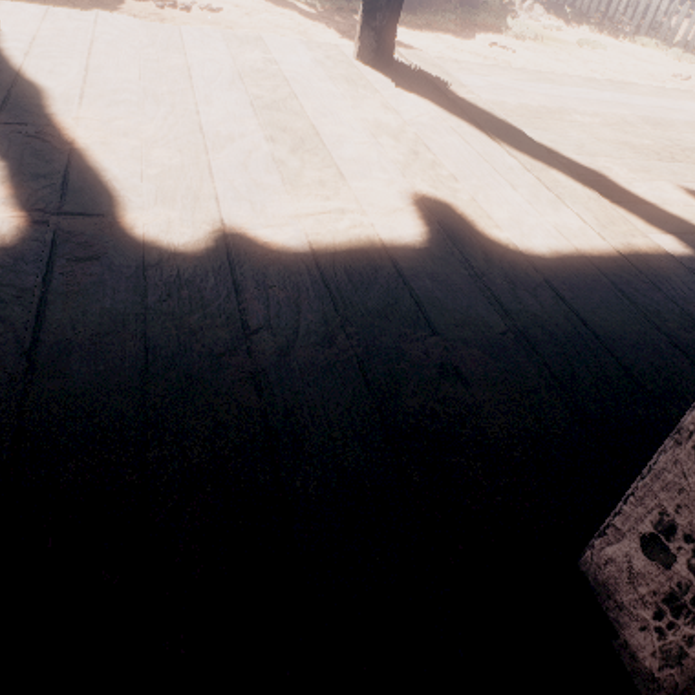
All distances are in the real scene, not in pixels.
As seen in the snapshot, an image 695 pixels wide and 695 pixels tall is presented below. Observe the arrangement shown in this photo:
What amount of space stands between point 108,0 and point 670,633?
9046mm

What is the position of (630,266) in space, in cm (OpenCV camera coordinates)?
(108, -32, 218)

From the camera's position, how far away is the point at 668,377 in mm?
1681

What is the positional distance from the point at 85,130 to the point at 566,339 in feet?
6.26

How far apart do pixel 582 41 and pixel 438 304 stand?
12.3 m

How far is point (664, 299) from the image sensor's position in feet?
6.67

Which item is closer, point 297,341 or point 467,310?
point 297,341

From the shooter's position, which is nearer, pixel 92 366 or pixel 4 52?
pixel 92 366

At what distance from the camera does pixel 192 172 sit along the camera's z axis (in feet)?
7.05

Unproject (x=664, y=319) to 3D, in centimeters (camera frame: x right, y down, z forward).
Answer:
(107, -10, 193)

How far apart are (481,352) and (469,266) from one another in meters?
0.47

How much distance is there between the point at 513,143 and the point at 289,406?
2.28 meters

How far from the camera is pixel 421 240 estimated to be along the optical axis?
6.64 ft

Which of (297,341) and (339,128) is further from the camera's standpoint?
(339,128)

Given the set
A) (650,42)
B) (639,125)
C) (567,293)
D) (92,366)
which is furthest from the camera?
(650,42)

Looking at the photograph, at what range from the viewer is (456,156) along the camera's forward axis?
2.74 meters

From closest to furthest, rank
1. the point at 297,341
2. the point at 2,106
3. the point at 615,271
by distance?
the point at 297,341
the point at 615,271
the point at 2,106

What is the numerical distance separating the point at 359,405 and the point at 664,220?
2.00 metres

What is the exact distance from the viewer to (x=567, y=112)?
3.74m

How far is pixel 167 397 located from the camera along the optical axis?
51.5 inches

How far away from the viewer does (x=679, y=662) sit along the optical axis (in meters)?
0.93

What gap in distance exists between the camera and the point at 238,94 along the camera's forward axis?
9.42ft

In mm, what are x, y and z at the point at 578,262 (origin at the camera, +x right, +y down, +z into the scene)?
(860, -322, 2130)
